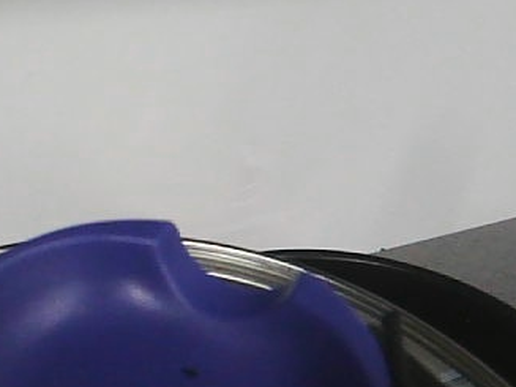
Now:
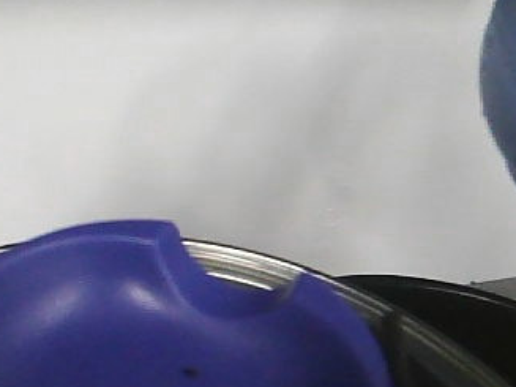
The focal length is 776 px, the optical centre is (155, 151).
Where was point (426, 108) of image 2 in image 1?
[325, 84]
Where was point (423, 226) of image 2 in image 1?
[332, 199]
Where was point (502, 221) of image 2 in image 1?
[405, 188]
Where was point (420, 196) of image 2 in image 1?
[326, 170]
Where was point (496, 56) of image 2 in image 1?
moved
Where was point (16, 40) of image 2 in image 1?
out of view
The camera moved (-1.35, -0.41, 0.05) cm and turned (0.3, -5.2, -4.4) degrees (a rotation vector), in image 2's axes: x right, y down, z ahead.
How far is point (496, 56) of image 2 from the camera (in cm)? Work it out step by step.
Match in image 1: it moved, so can't triangulate
Depth ~ 26.1 cm
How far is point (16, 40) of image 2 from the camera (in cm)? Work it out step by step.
Match in image 1: out of view, so can't triangulate
Depth ~ 44.5 cm
